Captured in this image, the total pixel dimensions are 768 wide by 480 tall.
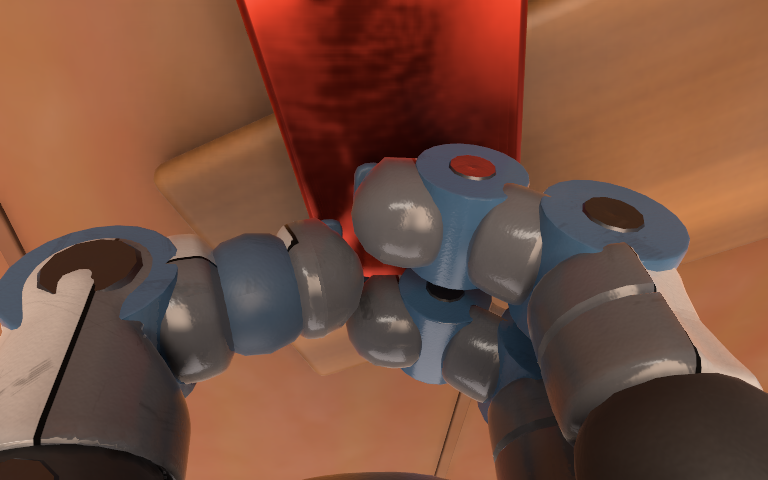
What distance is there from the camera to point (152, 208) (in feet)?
0.453

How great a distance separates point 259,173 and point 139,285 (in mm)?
55

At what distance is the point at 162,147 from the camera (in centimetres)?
12.6

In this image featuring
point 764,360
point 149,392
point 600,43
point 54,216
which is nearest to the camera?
point 149,392

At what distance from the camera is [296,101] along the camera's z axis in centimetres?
8.9

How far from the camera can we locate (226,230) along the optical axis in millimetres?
132

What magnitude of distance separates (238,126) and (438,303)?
7.2 cm

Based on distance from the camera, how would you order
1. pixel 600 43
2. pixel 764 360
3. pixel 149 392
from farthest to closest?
pixel 764 360, pixel 600 43, pixel 149 392

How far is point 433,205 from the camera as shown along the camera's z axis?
8.1cm

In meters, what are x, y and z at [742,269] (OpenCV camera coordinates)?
(0.131, 0.011, 0.168)

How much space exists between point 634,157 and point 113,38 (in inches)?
5.32

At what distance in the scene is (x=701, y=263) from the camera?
0.165 metres

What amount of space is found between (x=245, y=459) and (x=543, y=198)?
21.5 centimetres

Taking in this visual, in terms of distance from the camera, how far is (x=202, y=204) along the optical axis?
126 mm

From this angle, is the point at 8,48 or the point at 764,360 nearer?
the point at 8,48

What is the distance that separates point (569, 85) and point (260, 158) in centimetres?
7.9

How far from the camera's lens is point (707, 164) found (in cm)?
12.8

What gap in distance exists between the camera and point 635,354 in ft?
0.175

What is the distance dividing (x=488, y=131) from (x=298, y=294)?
5.1 centimetres

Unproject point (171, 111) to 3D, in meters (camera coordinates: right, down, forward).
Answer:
(-0.055, -0.034, 0.120)

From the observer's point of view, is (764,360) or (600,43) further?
(764,360)

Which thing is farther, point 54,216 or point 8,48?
point 54,216

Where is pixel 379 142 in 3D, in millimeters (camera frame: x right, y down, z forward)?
(-1, -20, 96)
